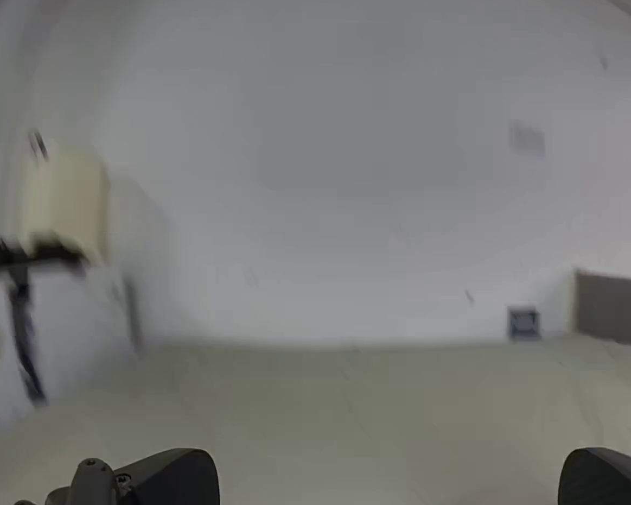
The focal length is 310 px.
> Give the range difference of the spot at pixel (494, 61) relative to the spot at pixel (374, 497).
By about 2.8 feet.
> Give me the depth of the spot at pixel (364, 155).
Depth: 4.4 feet.
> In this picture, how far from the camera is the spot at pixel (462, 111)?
Estimated at 4.2 feet.
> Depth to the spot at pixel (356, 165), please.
The depth is 4.5 feet.
